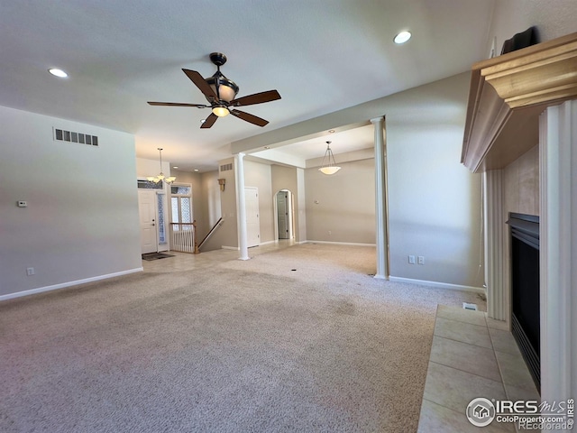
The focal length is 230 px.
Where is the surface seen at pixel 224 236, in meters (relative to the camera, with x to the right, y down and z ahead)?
(-2.18, 0.69, 7.98)

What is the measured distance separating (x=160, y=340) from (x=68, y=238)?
3424mm

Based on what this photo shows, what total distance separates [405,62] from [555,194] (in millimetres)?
2957

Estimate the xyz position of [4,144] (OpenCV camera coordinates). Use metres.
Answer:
(-4.40, -1.11, 3.61)

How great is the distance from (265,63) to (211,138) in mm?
3076

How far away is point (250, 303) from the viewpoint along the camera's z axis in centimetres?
311

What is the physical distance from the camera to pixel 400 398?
1500 millimetres

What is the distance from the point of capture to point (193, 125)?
14.9 feet

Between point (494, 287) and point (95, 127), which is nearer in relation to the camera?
point (494, 287)

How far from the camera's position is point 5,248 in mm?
3600

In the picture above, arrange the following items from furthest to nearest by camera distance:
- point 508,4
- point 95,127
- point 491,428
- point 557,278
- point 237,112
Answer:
point 95,127, point 237,112, point 508,4, point 491,428, point 557,278

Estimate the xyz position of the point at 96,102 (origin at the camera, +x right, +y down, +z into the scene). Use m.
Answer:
(-2.88, -1.72, 3.51)

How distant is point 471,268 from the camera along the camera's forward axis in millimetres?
3227

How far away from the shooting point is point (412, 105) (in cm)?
351

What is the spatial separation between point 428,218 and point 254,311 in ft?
9.26

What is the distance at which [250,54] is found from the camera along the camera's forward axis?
2.57 m

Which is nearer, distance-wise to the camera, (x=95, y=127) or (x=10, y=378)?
(x=10, y=378)

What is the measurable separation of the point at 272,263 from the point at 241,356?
3341mm

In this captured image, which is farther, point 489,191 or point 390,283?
point 390,283

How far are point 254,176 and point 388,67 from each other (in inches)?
224

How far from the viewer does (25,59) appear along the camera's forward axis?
2.48 meters

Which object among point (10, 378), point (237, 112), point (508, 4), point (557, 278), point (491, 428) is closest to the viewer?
point (557, 278)

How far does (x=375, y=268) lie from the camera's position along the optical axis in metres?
4.62
